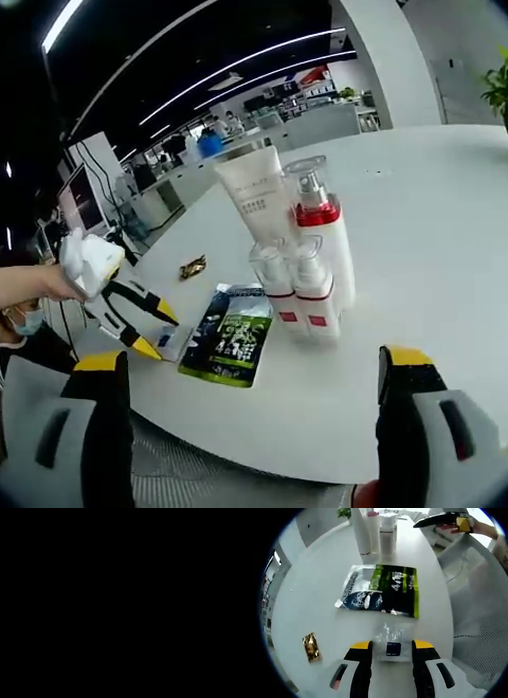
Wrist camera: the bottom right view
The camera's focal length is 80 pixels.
For this photo, is point column 336, row 633 or point column 351, row 649 closer to the camera?
Point column 351, row 649 is in front.
What's the distance from my viewpoint to point column 394, row 617 (centimetres)?
Point column 394, row 617 sits about 13.8 centimeters away.
Say how far the flat sachet at column 383, row 591 is from point column 336, row 633. Report lengths in centimetres.
About 11.6 centimeters apart.
Verify: point column 433, row 542 has smaller depth from the camera than the flat sachet at column 383, row 591. Answer yes or no.
no
Is point column 346, row 618 less than 32 centimeters out from the lens? Answer yes or no.
yes
Distance of point column 361, row 548 from the lens (centimetres)?
Roughly 14.3 centimeters.
